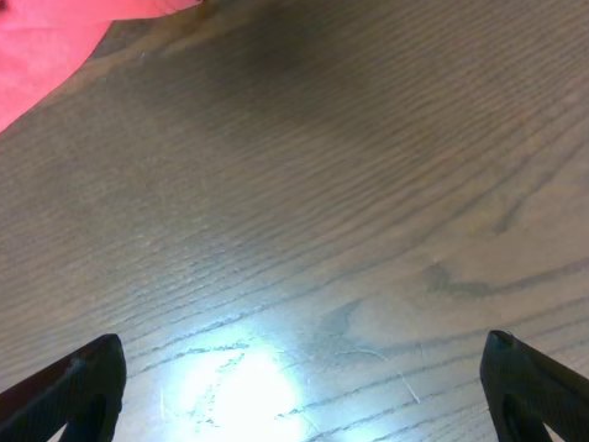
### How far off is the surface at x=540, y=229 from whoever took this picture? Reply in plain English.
The distance from the camera to the surface at x=540, y=229 is 25.0 cm.

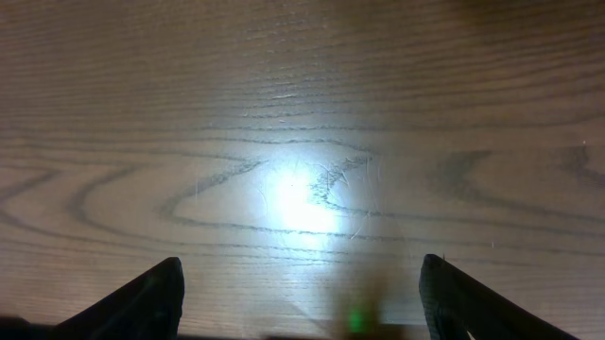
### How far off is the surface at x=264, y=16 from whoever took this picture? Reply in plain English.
The distance from the camera to the surface at x=264, y=16 is 19.7 cm.

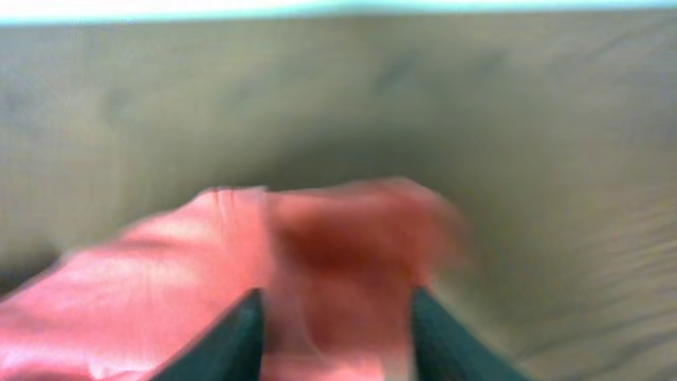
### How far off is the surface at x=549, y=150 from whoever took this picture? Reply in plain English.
The distance from the camera to the surface at x=549, y=150 is 28.7 cm.

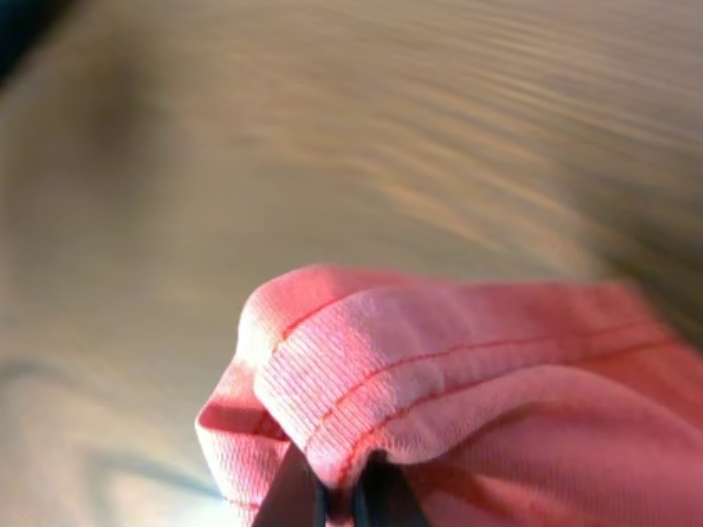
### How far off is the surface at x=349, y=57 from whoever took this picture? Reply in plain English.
The distance from the camera to the surface at x=349, y=57 is 33.6 cm.

